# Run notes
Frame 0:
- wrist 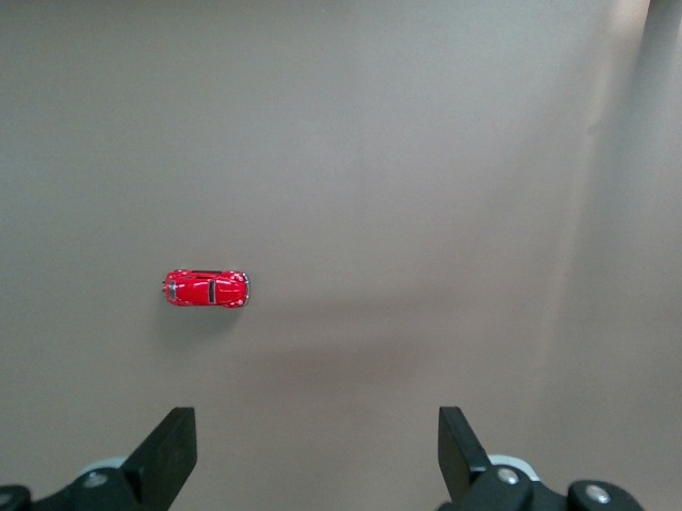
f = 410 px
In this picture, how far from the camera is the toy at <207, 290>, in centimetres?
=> 51.1
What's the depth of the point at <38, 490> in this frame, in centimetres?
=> 57.8
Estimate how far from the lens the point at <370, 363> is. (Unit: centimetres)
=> 57.0
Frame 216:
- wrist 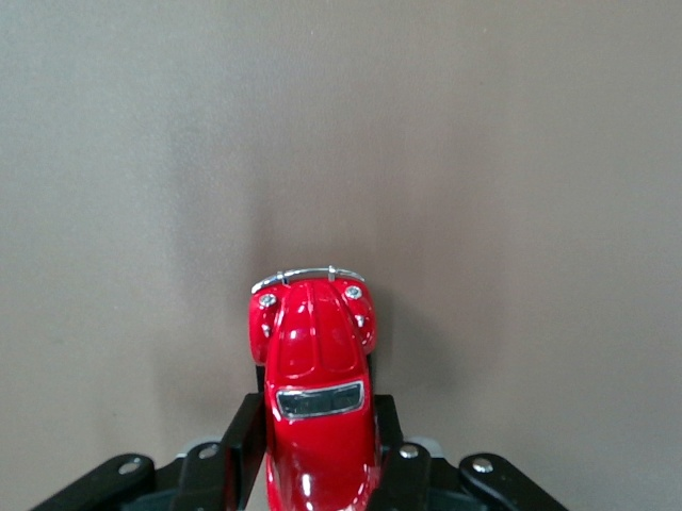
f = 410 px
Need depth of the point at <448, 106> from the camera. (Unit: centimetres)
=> 16.0
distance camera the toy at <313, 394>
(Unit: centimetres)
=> 12.9
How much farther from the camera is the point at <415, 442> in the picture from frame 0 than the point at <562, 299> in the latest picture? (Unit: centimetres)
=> 40.5
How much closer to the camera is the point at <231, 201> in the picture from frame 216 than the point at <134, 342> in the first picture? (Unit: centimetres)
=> 40.5
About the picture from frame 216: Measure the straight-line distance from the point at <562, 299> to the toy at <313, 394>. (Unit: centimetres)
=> 11.8
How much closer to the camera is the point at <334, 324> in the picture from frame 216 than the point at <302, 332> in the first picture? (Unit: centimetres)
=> 42.9
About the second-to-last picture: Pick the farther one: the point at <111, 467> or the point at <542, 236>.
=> point at <542, 236>
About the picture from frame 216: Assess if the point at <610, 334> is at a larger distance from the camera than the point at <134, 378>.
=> yes
